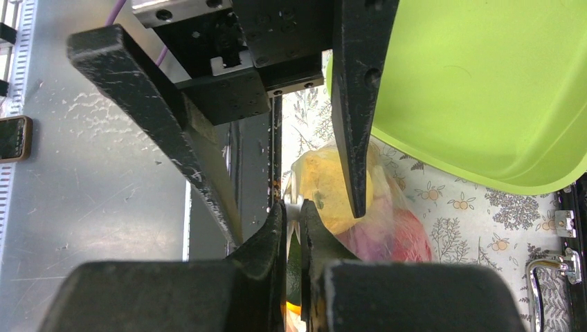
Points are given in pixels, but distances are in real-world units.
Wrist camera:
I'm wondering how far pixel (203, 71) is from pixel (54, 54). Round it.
57 centimetres
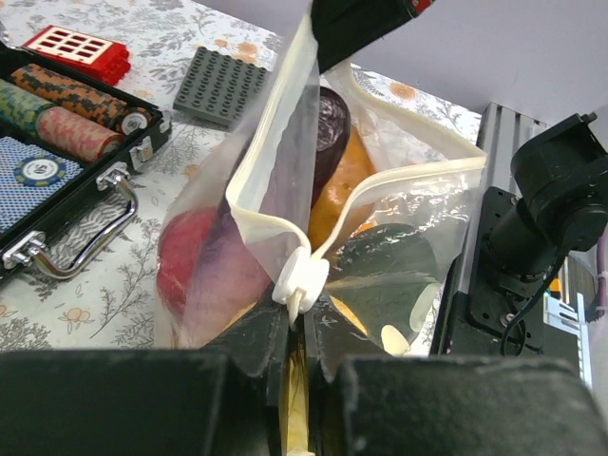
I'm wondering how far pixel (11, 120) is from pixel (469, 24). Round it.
58 centimetres
